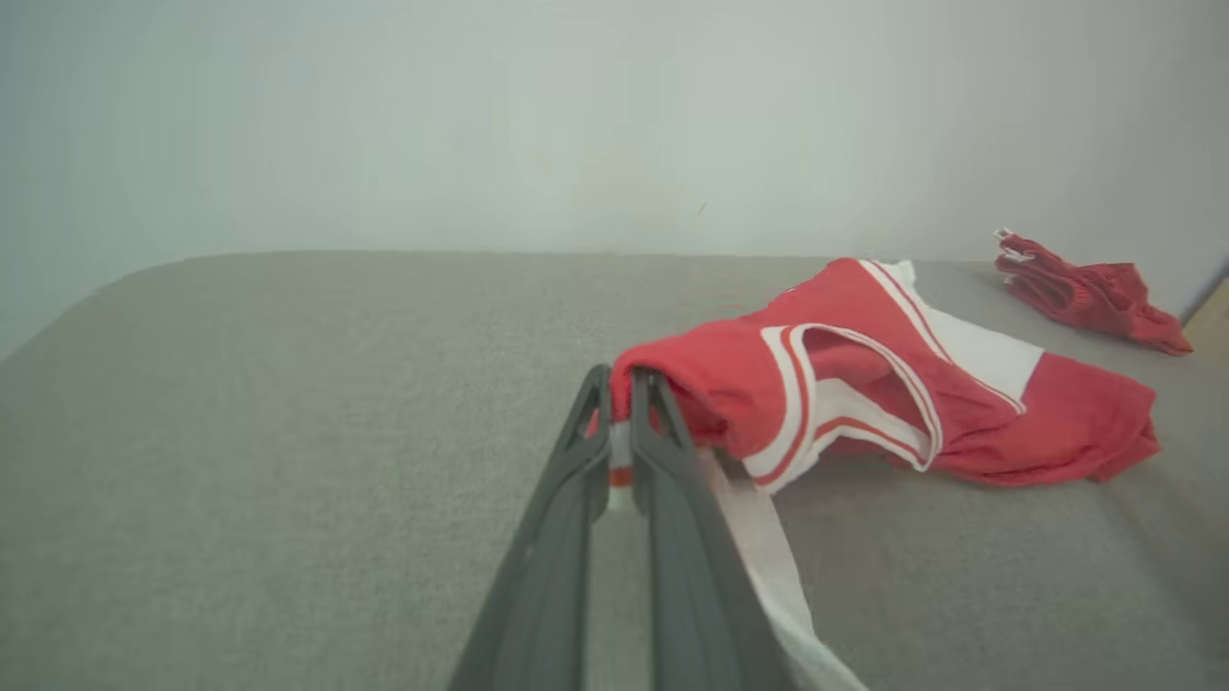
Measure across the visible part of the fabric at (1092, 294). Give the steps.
Real size: about 6.4 cm
Endpoints: (1083, 328), (1102, 264)
Apparent size = sqrt((1102 - 1083)^2 + (328 - 264)^2) = 67 px
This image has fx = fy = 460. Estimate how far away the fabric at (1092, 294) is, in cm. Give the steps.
Distance = focal length * real size / apparent size = 460 * 6.4 / 67 = 43.9 cm
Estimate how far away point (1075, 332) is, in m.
0.427
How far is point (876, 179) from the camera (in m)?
0.648
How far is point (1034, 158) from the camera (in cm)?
67.8
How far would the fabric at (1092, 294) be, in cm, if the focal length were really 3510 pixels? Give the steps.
Distance = focal length * real size / apparent size = 3510 * 6.4 / 67 = 335.3 cm
